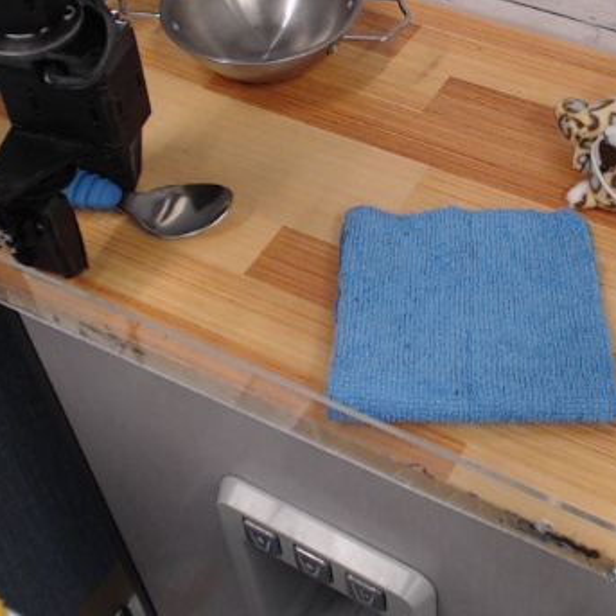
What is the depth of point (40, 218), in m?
0.414
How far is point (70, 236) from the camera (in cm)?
43.5
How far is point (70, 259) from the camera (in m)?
0.440
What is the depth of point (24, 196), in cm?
41.2
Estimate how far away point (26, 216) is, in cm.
41.5
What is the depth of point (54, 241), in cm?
42.4
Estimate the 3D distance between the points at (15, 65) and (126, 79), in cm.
3.9
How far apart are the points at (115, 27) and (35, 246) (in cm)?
10.7
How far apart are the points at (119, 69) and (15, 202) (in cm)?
6.5
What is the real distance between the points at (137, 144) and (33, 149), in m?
0.072
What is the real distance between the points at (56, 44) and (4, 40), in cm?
1.8
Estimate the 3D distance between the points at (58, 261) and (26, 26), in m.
0.101
